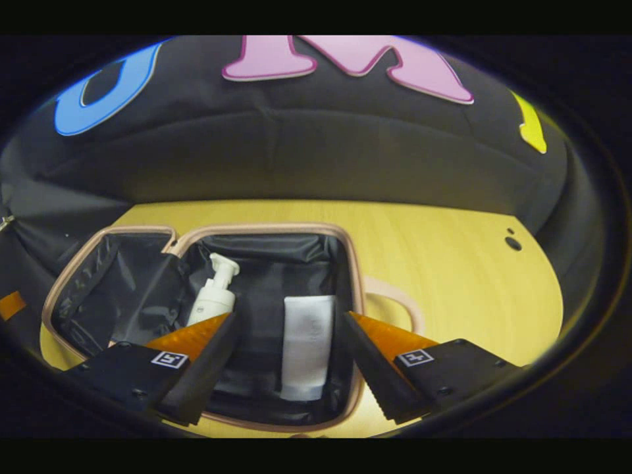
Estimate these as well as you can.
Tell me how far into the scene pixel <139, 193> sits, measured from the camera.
324 mm
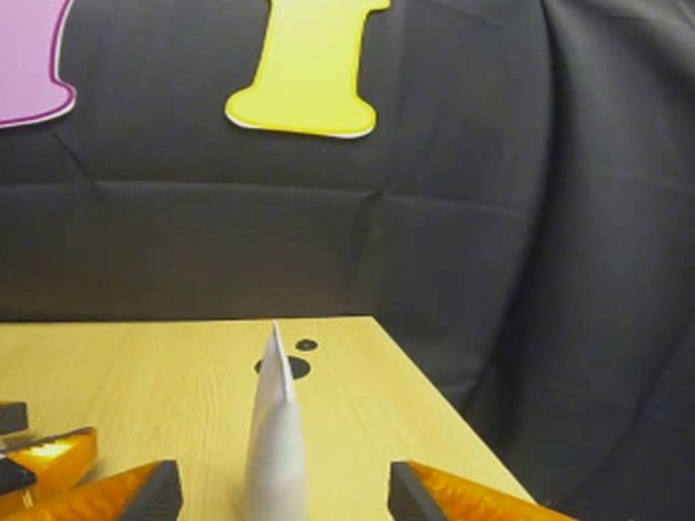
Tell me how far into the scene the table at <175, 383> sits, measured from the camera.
334 mm
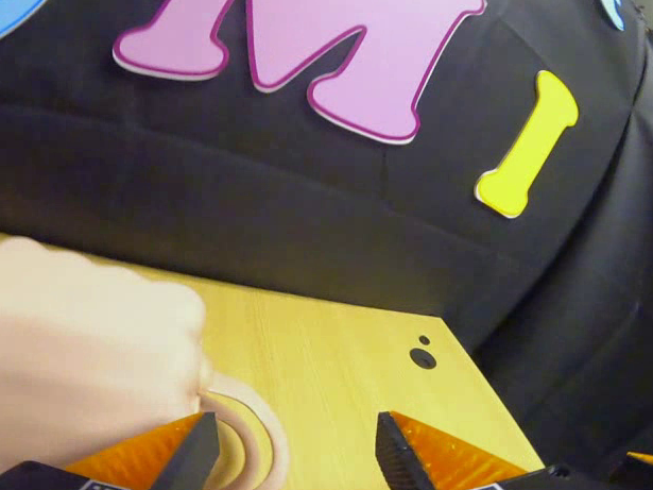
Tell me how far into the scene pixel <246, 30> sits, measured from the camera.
213 mm
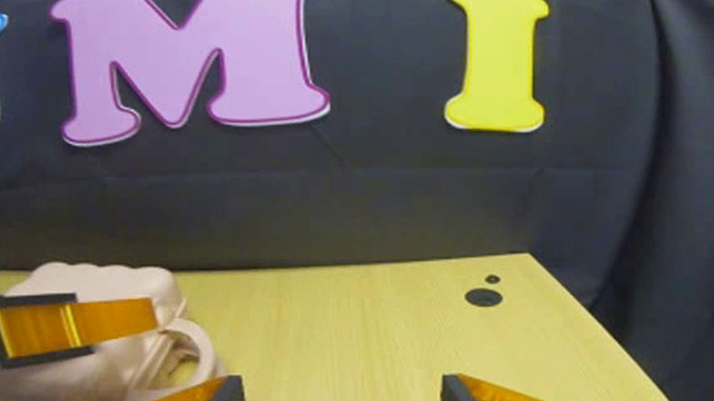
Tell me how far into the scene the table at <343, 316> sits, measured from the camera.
492 mm
